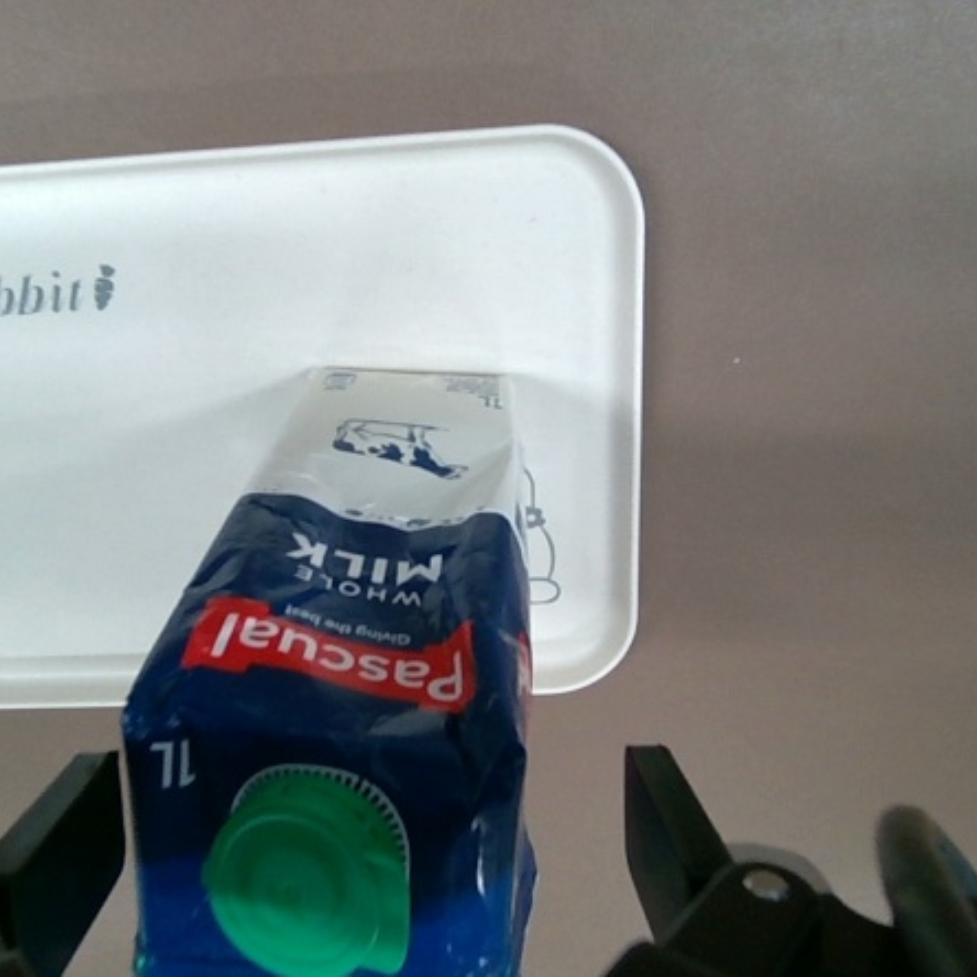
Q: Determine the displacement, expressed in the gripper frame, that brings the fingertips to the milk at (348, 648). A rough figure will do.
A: Left 0.00 meters, up 0.03 meters, back 0.01 meters
